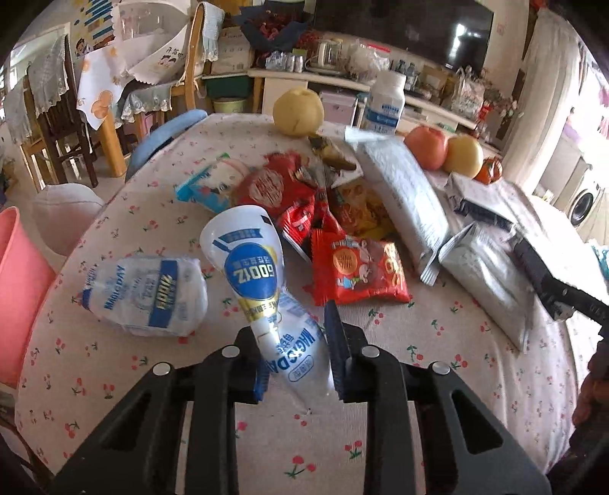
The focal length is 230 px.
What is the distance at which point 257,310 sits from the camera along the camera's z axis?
0.263 feet

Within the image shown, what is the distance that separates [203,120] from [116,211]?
27.2 cm

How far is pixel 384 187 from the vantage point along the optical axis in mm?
165

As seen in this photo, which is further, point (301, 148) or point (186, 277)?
point (301, 148)

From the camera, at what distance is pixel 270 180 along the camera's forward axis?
0.147 meters

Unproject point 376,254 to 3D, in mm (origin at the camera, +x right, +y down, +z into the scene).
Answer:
(50, 4, 150)

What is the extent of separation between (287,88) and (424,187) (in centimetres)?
122.7

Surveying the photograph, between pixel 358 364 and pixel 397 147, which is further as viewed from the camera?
pixel 397 147

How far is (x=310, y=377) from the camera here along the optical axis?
8.0 cm

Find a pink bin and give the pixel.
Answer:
(19, 293)

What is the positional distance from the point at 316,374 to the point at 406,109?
153.5 centimetres

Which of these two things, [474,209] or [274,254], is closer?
[274,254]

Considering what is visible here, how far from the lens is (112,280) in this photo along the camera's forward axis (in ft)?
0.389

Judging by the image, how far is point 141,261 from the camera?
0.132 meters

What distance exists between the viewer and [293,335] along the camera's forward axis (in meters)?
0.084

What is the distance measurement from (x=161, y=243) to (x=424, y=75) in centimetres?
174.2

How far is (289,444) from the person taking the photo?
3.63 inches

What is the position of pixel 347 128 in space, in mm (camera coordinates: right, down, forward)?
(37, -96, 167)
